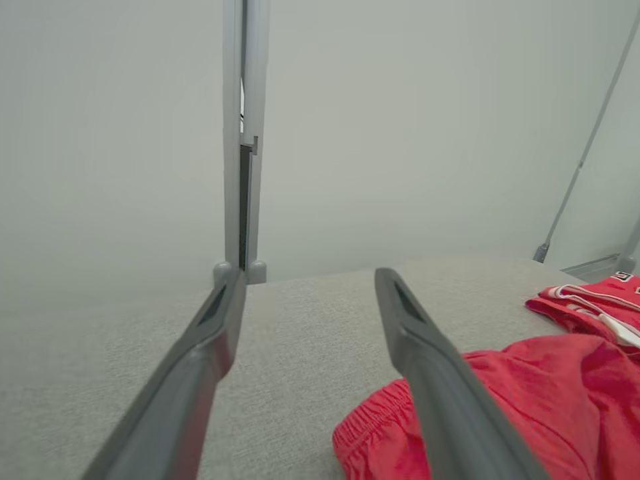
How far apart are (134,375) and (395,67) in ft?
2.26

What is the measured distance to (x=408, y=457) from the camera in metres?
0.15

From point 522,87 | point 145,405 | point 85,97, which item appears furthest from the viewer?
point 522,87

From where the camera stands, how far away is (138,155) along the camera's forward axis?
0.55 metres

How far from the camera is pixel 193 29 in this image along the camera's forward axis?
517 mm

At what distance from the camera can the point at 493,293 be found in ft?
1.44

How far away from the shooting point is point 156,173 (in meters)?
0.57

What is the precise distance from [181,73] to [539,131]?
921 millimetres

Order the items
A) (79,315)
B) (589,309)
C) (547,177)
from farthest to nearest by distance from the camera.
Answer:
(547,177) → (589,309) → (79,315)

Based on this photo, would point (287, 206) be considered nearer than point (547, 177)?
Yes

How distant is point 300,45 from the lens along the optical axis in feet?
1.92

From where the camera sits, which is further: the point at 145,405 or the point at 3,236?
the point at 3,236

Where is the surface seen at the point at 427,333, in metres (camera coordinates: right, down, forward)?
(0.026, 0.022, 0.077)

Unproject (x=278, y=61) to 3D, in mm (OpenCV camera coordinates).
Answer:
(-72, -311, 580)

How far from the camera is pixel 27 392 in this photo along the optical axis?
0.22m

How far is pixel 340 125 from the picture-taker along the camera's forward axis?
67.4 centimetres

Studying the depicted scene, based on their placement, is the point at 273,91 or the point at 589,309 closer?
the point at 589,309

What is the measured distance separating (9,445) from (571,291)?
1.824 ft

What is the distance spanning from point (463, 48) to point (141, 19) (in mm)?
625

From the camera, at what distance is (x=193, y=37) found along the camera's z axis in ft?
1.71

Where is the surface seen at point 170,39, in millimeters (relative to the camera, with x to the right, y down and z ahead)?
(-231, -311, 510)

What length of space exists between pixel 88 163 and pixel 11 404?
1.393ft

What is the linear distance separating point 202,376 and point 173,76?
1.921 feet
